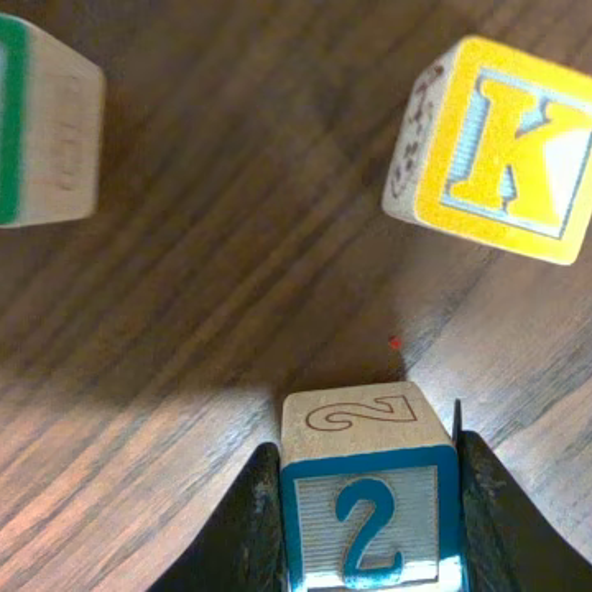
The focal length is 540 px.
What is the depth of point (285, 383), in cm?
11.9
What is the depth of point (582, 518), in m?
0.136
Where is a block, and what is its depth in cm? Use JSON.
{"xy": [513, 122], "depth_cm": 8.5}
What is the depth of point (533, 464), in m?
0.131
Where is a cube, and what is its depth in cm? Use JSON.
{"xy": [370, 474], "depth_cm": 8.6}
